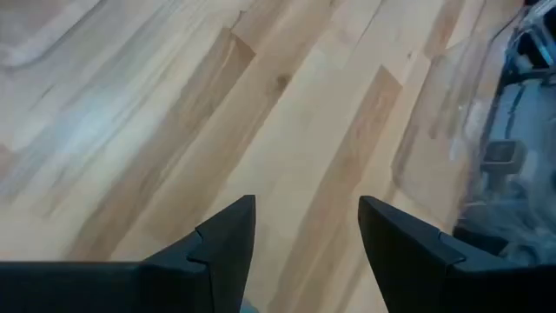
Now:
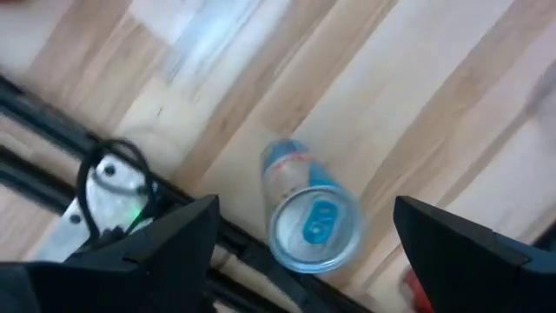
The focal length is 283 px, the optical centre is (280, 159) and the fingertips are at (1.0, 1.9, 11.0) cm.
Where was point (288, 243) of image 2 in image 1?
out of view
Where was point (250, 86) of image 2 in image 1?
[132, 194]
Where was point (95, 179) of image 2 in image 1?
out of view
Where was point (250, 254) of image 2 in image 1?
out of view
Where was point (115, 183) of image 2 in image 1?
out of view
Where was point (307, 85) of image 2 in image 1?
[198, 189]
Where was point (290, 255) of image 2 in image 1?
out of view
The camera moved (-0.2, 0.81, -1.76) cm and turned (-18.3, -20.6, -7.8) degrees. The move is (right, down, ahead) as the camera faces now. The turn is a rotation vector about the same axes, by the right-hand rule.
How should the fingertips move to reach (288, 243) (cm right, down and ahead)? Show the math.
In image 1: out of view, so can't triangulate
Depth ~ 15.4 cm
Right of the camera = (x - centre x) * depth / focal length = (288 - 280) * 15.4 / 283 = 0.4 cm
Down from the camera = (y - centre y) * depth / focal length = (243 - 159) * 15.4 / 283 = 4.6 cm
From the fingertips = (right, down, depth) - fingertips = (0.4, 4.6, 15.4) - (1.0, 1.9, 11.0) = (-0.6, 2.7, 4.4) cm
Between the fingers? no
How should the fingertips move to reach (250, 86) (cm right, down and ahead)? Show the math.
In image 1: (132, 194)
Lens distortion: small
Corrected for the turn = (132, 194) rotated by (18.3, 20.6, 7.8) degrees = (247, 91)
Parallax in y = 91 - 86 = 5 px, too small to triangulate
Depth ~ 25.8 cm
Right of the camera = (x - centre x) * depth / focal length = (250 - 280) * 25.8 / 283 = -2.7 cm
Down from the camera = (y - centre y) * depth / focal length = (86 - 159) * 25.8 / 283 = -6.7 cm
From the fingertips = (right, down, depth) - fingertips = (-2.7, -6.7, 25.8) - (1.0, 1.9, 11.0) = (-3.7, -8.6, 14.8) cm
Between the fingers? no
